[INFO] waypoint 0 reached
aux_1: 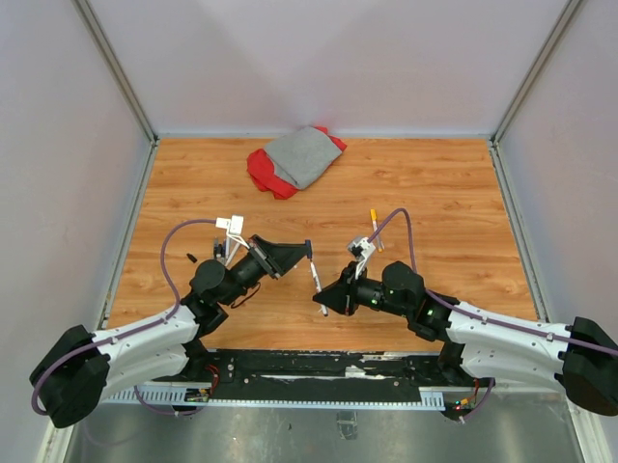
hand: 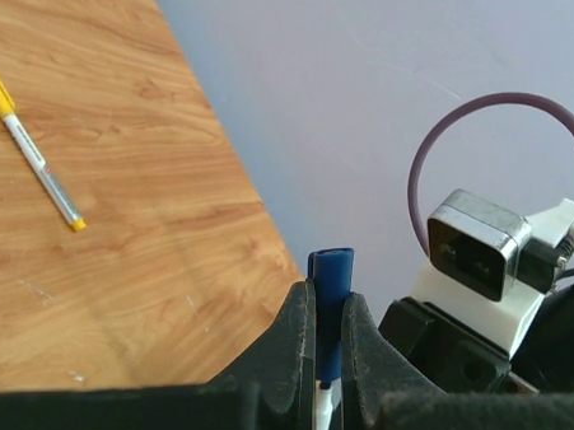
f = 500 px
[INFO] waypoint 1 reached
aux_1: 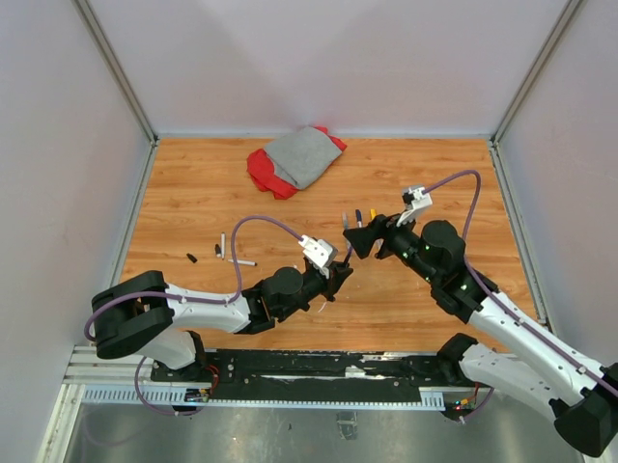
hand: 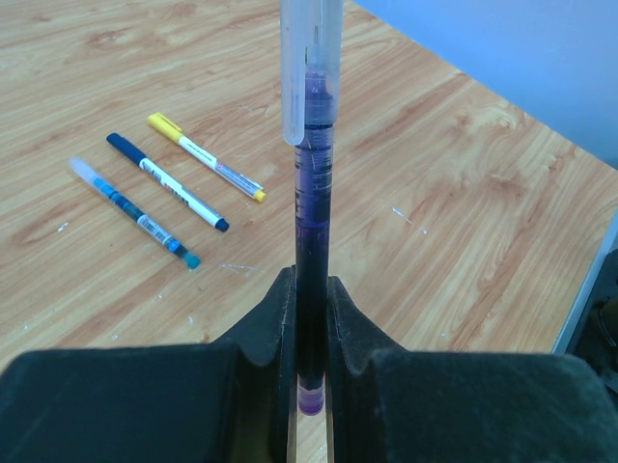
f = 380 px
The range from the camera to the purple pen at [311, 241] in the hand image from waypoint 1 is ten centimetres.
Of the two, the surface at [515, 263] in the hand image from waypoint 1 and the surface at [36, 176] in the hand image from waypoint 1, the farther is the surface at [515, 263] in the hand image from waypoint 1.
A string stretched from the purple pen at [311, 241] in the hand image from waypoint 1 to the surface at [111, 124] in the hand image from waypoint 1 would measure thirty-four centimetres.
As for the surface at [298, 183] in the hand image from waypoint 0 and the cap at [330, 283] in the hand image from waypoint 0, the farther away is the surface at [298, 183] in the hand image from waypoint 0.
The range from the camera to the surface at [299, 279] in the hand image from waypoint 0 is seventy-five centimetres.
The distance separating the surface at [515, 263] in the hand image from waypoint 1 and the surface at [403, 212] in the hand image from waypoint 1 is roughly twelve centimetres.
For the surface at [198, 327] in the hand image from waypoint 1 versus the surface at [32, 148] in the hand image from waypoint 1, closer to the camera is the surface at [198, 327] in the hand image from waypoint 1.
